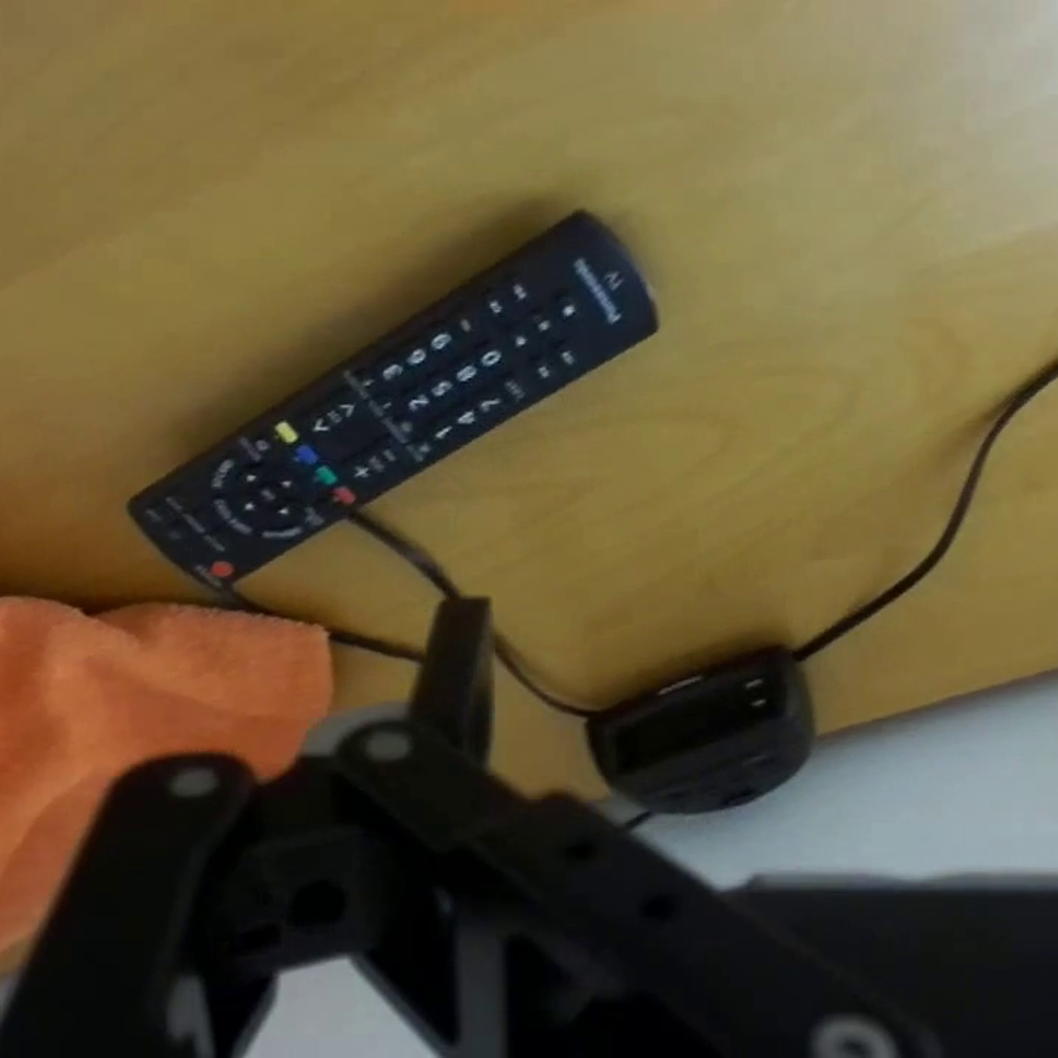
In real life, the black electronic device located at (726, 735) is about 9.6 cm long.
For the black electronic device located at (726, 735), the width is 6.3 cm.
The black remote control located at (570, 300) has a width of 4.7 cm.
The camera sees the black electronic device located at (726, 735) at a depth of 46.4 cm.
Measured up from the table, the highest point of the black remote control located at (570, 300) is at 3.3 cm.
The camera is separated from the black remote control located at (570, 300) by 36.1 cm.
